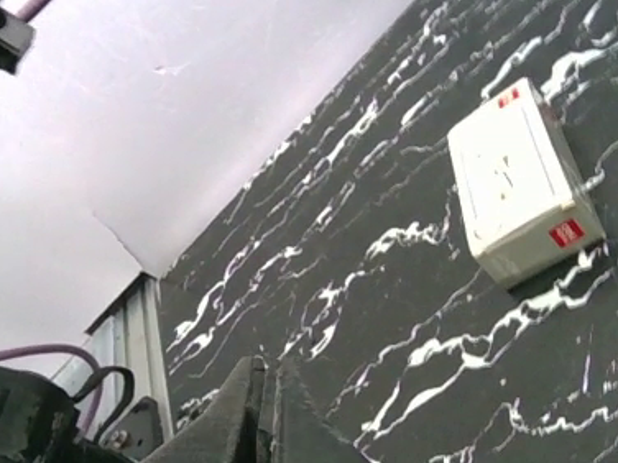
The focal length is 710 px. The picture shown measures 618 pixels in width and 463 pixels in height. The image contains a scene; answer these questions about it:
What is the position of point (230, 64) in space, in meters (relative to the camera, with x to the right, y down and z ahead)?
(-0.073, -0.153, 0.674)

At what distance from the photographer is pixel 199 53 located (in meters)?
0.662

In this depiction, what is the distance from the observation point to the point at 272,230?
59.3 cm

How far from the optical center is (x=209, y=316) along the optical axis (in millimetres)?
585

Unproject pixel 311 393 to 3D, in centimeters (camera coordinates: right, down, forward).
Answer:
(0.1, 9.8, 42.4)

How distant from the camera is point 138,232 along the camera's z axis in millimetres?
717

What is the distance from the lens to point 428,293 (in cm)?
40.3

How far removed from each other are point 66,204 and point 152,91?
5.42 inches

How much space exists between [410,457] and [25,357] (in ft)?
1.664

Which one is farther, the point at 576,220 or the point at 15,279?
the point at 15,279

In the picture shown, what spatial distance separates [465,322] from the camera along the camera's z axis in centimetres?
36.7

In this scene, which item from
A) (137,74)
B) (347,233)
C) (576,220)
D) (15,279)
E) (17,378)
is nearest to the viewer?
(576,220)

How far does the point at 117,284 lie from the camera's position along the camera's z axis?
735 millimetres

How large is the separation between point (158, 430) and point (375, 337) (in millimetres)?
213

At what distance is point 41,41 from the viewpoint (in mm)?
623

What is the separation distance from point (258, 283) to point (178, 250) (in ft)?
0.614

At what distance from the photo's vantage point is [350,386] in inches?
15.86

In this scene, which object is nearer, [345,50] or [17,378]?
[17,378]

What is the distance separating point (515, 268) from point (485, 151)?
0.232 feet

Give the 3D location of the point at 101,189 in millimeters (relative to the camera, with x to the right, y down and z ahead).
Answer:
(-200, -39, 690)

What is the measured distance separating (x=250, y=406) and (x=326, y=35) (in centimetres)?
60.9

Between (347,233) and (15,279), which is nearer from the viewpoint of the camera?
(347,233)

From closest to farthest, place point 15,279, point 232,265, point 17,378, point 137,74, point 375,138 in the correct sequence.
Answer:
point 17,378 < point 375,138 < point 232,265 < point 137,74 < point 15,279
